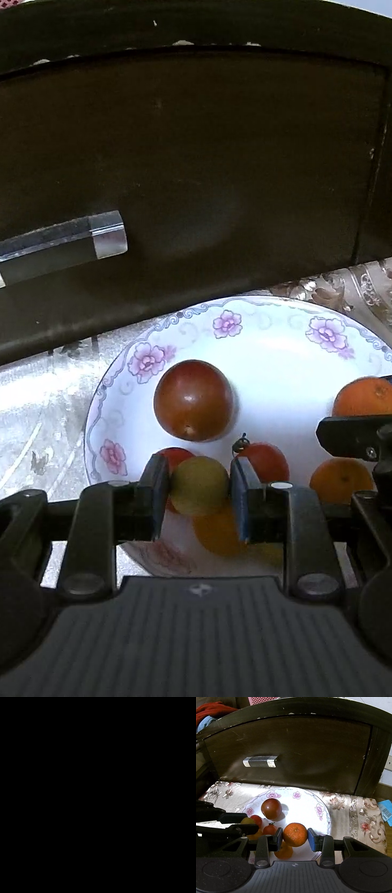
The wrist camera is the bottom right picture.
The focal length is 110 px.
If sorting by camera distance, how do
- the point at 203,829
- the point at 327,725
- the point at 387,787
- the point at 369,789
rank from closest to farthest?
the point at 203,829 < the point at 327,725 < the point at 369,789 < the point at 387,787

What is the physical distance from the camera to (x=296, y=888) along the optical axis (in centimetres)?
3.6

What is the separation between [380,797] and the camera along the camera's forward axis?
60.7 centimetres

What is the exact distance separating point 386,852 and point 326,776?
20.7 centimetres

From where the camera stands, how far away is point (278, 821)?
0.22m

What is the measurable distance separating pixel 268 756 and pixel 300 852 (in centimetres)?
20.6

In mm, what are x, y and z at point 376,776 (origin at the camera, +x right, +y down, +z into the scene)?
(172, -43, 185)

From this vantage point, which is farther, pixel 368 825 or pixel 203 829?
pixel 368 825

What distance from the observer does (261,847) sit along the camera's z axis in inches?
2.79

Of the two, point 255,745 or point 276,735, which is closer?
point 276,735

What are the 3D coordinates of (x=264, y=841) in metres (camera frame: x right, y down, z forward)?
(-0.024, 0.036, 0.082)

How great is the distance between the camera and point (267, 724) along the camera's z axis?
0.19m

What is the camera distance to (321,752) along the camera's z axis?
20.0cm

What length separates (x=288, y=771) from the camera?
0.26m

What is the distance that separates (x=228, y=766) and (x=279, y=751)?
7.62 inches

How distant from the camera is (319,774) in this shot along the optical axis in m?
0.24

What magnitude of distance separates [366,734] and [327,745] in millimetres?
78

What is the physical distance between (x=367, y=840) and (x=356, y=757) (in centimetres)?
16.0

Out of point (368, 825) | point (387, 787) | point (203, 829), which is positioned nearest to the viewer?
point (203, 829)

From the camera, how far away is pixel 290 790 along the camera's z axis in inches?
9.75

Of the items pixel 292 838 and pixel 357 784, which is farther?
pixel 357 784

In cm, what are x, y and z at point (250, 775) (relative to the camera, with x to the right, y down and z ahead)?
(-12.4, -5.9, 30.0)

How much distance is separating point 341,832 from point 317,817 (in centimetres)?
5.8
